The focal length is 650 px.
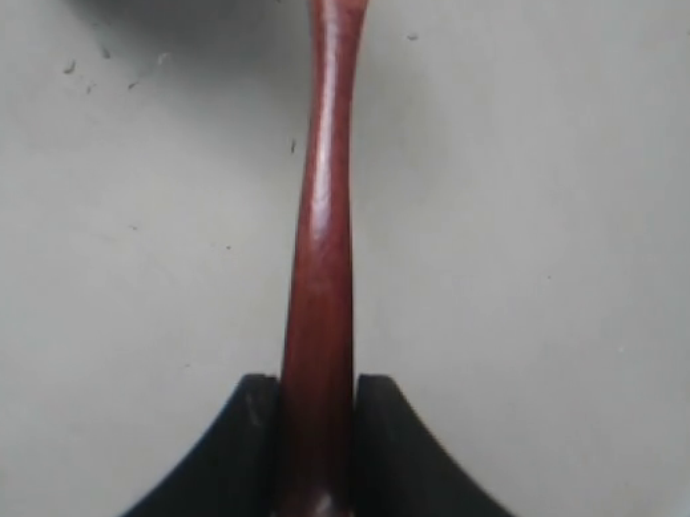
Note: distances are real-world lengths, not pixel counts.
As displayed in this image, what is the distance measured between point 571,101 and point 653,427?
26.8cm

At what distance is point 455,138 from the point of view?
29.7 cm

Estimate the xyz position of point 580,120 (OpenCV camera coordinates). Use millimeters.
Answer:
(117, -69, 331)

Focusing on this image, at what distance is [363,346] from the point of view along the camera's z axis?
31.4 cm

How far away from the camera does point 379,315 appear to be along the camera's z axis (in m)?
0.312

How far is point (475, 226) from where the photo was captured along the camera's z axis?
0.322 m

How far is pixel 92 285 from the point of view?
0.238m

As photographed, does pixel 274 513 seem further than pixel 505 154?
No

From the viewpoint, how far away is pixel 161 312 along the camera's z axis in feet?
0.840

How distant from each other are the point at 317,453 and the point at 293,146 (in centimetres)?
17.0

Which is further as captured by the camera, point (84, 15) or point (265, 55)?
point (265, 55)

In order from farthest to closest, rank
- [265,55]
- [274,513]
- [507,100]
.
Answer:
[507,100], [265,55], [274,513]

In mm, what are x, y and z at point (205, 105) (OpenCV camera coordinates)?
(-51, -55, 236)

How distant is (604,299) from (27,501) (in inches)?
12.45

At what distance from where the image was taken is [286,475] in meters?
0.107

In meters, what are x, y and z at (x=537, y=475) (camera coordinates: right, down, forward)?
(0.122, 0.138, 0.426)

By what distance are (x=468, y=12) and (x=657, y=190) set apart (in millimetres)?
175

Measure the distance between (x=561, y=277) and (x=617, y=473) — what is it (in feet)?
0.622

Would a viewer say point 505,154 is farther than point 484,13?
Yes

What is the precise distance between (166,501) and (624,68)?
12.87 inches

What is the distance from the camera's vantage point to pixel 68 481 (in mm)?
262

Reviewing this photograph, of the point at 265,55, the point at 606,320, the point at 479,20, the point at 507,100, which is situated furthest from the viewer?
the point at 606,320

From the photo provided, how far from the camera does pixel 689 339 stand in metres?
0.455
